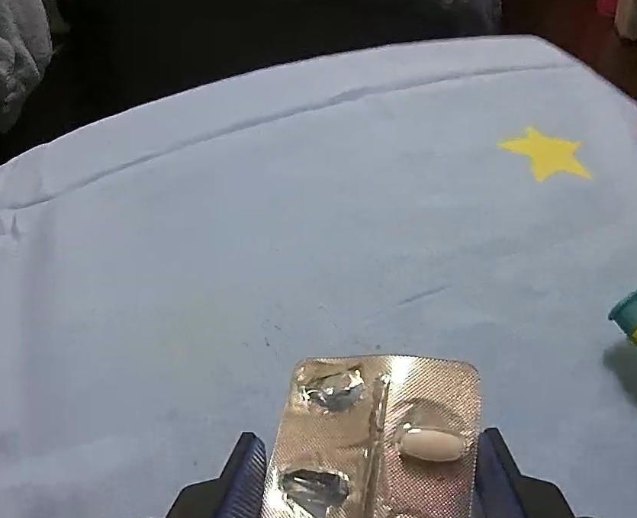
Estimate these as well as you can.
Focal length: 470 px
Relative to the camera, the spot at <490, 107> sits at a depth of 9.7 in.
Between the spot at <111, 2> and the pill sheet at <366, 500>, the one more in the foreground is the pill sheet at <366, 500>.
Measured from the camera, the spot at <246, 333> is 6.1 in away.
